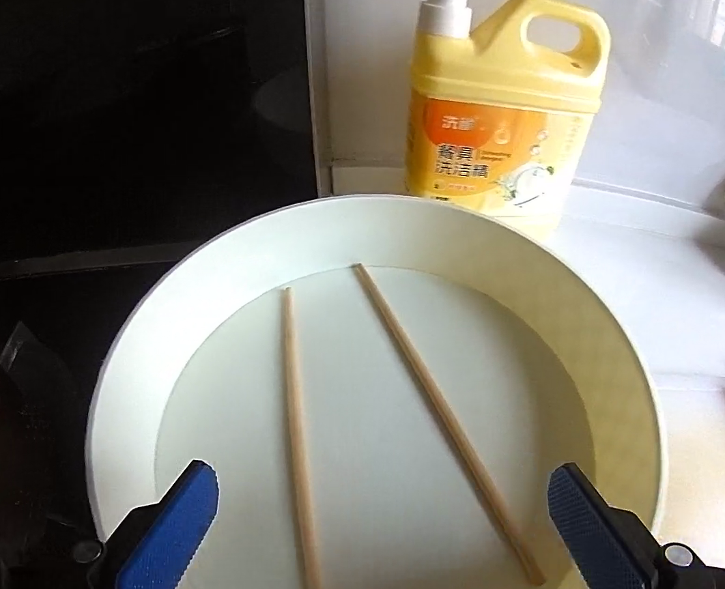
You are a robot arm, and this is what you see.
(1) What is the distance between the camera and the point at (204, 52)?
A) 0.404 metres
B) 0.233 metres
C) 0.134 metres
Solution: B
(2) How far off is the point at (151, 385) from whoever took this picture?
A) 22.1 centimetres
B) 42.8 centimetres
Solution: A
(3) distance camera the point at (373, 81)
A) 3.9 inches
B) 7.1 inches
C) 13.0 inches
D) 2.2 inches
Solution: C
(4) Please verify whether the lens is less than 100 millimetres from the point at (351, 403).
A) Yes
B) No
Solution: B
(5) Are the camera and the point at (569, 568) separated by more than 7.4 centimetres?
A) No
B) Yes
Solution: B
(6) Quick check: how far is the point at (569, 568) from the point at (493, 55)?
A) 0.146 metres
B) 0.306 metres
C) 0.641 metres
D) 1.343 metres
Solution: B
